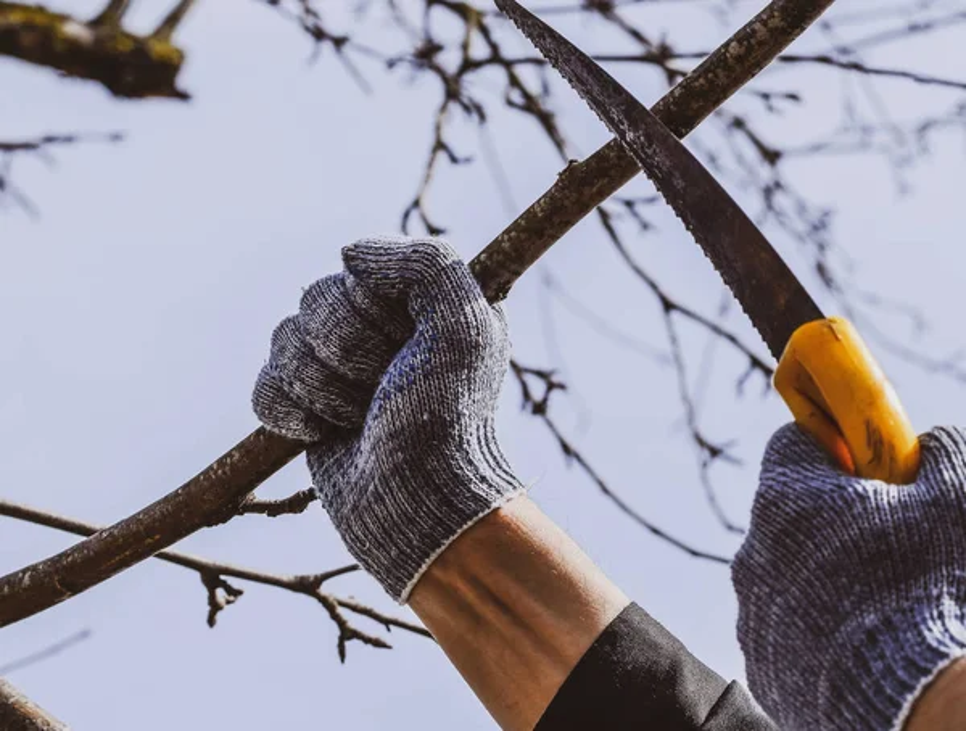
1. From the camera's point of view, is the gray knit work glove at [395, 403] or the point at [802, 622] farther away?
The gray knit work glove at [395, 403].
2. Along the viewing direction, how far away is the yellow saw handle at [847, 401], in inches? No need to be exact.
Approx. 25 in.
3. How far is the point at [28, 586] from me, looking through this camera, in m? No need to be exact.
Approx. 0.88 m.
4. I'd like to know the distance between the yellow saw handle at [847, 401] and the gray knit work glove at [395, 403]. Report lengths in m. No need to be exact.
Approx. 0.21 m.
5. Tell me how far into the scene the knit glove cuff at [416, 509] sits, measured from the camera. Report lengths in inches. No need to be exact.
Approx. 28 in.
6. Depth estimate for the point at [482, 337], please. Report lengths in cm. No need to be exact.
Approx. 75 cm.
